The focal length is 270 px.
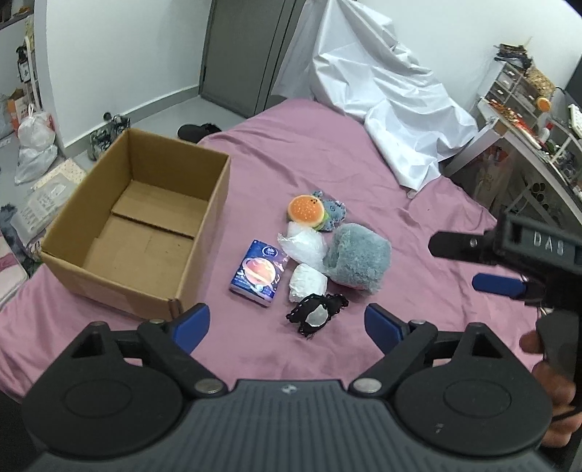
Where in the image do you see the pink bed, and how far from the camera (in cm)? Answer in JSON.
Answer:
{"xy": [291, 145], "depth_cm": 48.6}

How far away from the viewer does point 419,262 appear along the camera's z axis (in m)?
0.386

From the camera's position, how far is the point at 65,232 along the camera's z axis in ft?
0.658

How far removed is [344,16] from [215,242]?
71.7 centimetres

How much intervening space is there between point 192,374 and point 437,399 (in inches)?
2.48

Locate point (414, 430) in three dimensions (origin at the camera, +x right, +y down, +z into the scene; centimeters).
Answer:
(2.6, 3.9, 4.2)

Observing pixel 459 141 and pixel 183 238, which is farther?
pixel 459 141

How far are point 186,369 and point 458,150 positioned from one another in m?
0.814

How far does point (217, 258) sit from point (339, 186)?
0.812 feet

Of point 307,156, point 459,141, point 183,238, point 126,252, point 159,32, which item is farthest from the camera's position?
point 159,32

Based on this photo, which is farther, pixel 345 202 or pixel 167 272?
pixel 345 202

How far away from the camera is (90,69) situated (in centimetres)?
70.1

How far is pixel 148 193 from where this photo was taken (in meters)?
0.333

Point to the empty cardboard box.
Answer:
[120, 283]

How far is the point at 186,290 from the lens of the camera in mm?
213

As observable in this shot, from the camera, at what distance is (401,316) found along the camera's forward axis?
322mm

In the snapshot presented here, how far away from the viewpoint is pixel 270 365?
262 mm

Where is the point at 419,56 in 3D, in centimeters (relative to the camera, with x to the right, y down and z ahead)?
(48.7, -68.7, 73.7)

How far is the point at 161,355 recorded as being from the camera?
0.070 metres
